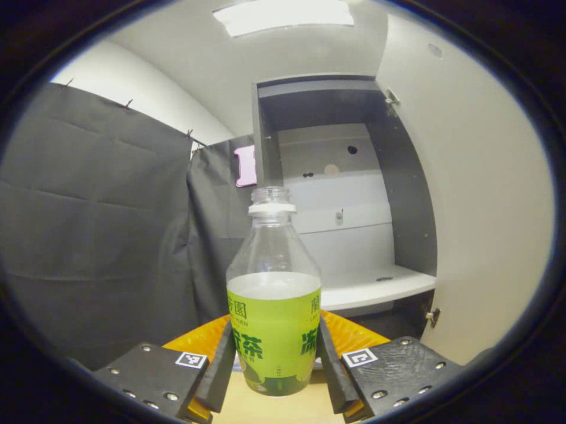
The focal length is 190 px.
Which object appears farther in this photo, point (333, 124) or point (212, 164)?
point (212, 164)

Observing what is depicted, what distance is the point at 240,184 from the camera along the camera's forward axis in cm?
114.0

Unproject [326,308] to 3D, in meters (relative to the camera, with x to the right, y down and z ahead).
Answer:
(0.091, 0.219, 0.325)

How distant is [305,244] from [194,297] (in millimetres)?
799

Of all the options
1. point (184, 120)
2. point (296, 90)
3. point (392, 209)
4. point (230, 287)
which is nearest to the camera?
point (230, 287)

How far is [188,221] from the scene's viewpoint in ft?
3.478

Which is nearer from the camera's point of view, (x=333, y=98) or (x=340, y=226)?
(x=333, y=98)

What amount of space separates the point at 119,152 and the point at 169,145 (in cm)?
41.5

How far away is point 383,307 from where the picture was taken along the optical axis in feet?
1.789

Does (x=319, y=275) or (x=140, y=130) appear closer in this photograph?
(x=319, y=275)

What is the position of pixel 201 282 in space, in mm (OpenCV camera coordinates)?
(-460, 462, 942)

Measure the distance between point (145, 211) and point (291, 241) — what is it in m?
1.010

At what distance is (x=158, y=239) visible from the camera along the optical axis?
0.843 meters

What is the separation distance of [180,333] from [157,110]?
2008mm

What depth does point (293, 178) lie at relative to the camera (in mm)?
671

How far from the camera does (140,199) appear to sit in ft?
2.581

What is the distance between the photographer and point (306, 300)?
93 millimetres

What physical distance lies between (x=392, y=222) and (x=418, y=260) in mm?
211

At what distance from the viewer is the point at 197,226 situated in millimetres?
1048

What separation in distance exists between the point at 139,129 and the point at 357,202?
1275 millimetres

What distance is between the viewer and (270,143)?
19.93 inches

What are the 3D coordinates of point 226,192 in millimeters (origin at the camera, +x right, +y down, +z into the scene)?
(-345, -135, 1116)

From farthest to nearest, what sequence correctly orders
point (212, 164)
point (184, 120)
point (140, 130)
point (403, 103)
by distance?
point (184, 120)
point (212, 164)
point (140, 130)
point (403, 103)
